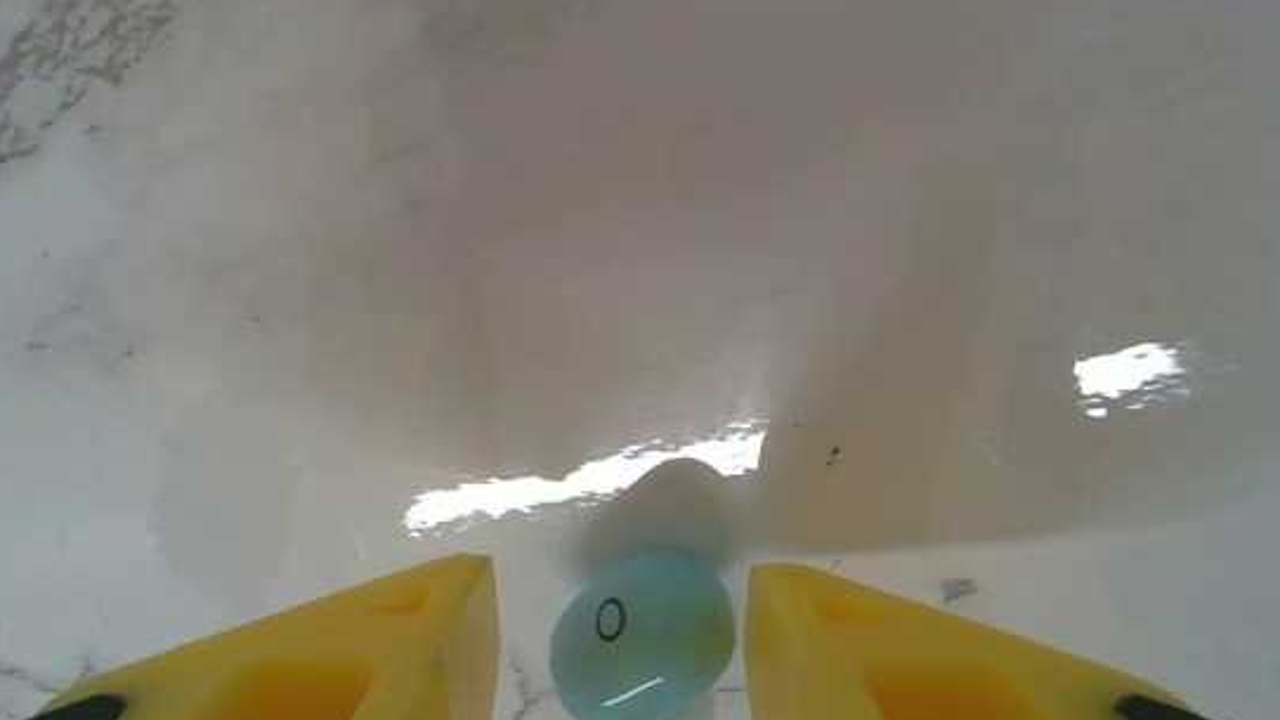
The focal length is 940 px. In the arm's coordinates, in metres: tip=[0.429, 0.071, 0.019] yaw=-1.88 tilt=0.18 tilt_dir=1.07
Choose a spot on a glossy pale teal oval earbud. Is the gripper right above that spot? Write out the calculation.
Glossy pale teal oval earbud: at (643, 645)
Spot straight below the gripper: (630, 569)
Gap right in the image ~ 0.002 m
Gap up in the image ~ -0.006 m
Image right, in the arm's axes = (cos(yaw), sin(yaw)) = (cos(-1.88), sin(-1.88)) = (-0.304, -0.953)
Image up, in the arm's axes = (-sin(yaw), cos(yaw)) = (0.953, -0.304)
Move = gap right * image right + gap up * image up = 0.002 * (-0.304, -0.953) + (-0.006) * (0.953, -0.304) = (-0.006, 0.000) m
Target = tip + move = (0.429, 0.071) + (-0.006, 0.000) = (0.423, 0.071) m
Distance to move = sqrt((-0.006)**2 + 0.000**2) = 0.006 m
Lined up (within 0.02 m)? 0.006 < 0.02, so yes
